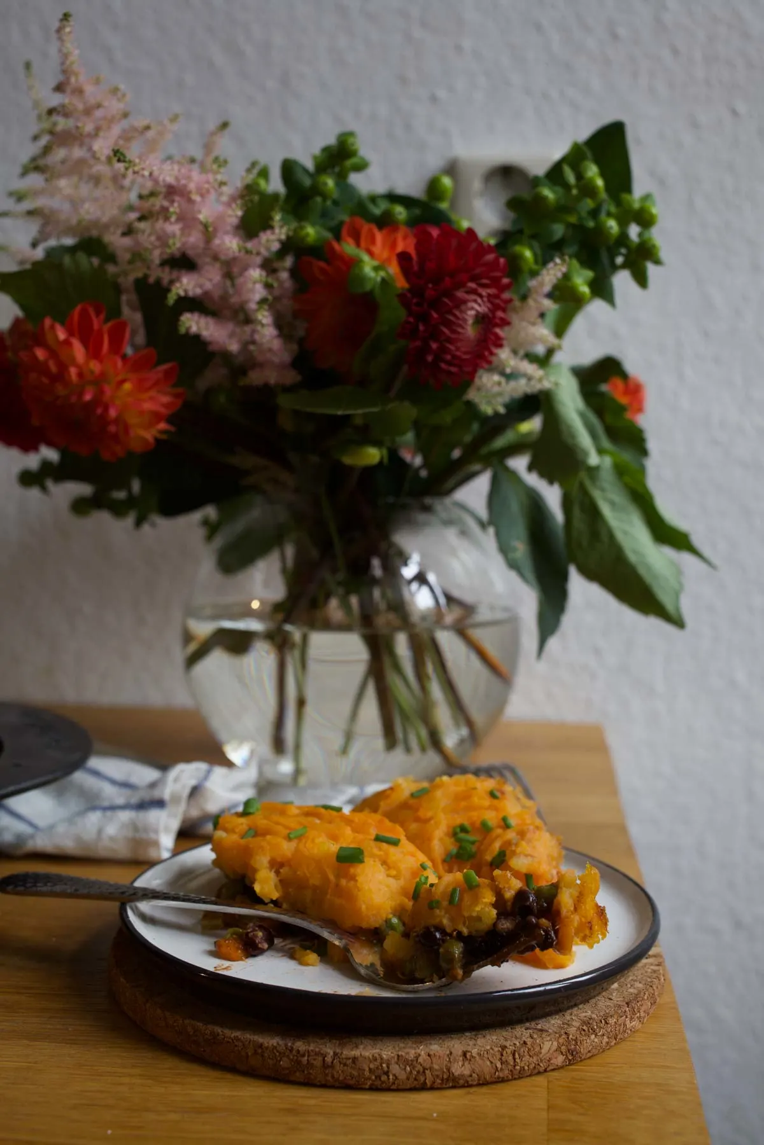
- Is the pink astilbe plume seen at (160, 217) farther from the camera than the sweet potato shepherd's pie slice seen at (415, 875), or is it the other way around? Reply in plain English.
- Out of the pink astilbe plume seen at (160, 217) and the sweet potato shepherd's pie slice seen at (415, 875), the one further from the camera is the pink astilbe plume.
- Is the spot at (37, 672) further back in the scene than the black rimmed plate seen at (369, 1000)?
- Yes.
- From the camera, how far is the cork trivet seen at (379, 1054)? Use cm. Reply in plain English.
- The distance from the camera to the cork trivet seen at (379, 1054) is 62.0 centimetres.
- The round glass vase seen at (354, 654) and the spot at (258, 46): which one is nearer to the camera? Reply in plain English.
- Comparing the round glass vase seen at (354, 654) with the spot at (258, 46), the nearer to the camera is the round glass vase seen at (354, 654).
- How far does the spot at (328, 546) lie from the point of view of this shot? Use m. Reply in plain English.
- The range from the camera to the spot at (328, 546) is 0.953 metres.
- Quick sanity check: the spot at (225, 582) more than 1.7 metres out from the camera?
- No.
